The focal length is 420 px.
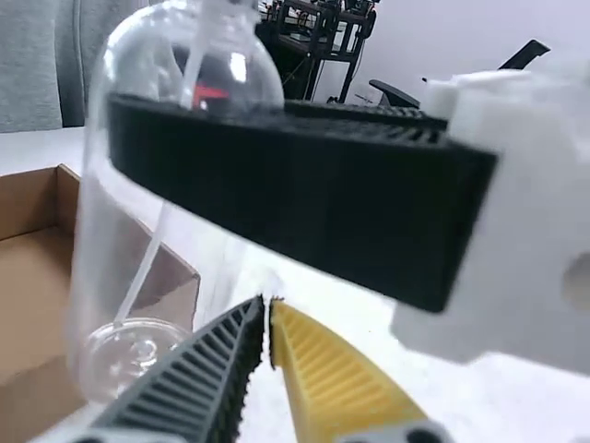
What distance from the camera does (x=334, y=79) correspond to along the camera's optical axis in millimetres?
2331

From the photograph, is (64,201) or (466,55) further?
(466,55)

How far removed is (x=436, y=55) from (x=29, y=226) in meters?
2.235

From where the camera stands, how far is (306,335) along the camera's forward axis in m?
0.109

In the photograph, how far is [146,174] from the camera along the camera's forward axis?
69 millimetres

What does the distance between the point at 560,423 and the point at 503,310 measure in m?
0.259

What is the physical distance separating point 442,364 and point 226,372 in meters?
0.220

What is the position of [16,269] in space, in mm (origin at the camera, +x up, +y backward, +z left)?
(-32, -288, 194)

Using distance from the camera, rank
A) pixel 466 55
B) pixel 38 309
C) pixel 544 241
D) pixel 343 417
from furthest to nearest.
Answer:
1. pixel 466 55
2. pixel 38 309
3. pixel 343 417
4. pixel 544 241

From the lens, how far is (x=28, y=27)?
400 millimetres

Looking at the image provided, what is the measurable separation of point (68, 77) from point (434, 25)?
2065 millimetres

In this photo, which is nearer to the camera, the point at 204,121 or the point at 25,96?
the point at 204,121

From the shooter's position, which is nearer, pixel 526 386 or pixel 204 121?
pixel 204 121

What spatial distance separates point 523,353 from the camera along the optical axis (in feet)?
0.184

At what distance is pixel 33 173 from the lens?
0.952ft

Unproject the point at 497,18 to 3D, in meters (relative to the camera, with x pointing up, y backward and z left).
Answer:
(0.947, -1.939, -0.934)

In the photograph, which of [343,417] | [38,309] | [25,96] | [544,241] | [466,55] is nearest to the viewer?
[544,241]

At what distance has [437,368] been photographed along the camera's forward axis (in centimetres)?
26.9

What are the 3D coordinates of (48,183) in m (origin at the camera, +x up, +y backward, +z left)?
(0.029, -0.304, 0.181)

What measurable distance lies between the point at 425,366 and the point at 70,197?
0.279 metres

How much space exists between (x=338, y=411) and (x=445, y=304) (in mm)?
42

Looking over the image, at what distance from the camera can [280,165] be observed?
57 mm

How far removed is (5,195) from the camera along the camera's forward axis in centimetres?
28.0
